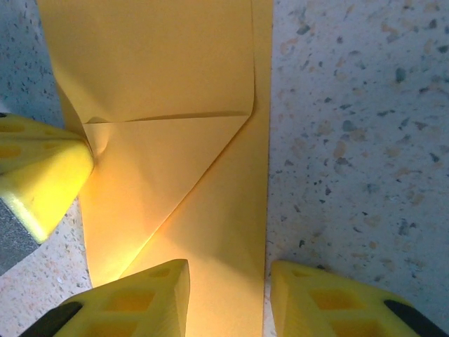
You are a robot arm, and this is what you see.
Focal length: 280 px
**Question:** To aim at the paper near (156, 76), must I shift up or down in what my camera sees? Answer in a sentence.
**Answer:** It's up.

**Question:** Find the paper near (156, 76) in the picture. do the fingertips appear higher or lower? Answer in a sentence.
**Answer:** In the picture, the fingertips appear lower than the paper near (156, 76).

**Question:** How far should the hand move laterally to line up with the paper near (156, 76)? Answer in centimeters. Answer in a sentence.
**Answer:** I'd say 2.6 centimeters to the left.

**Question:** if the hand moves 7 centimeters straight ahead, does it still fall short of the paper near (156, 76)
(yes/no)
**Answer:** no

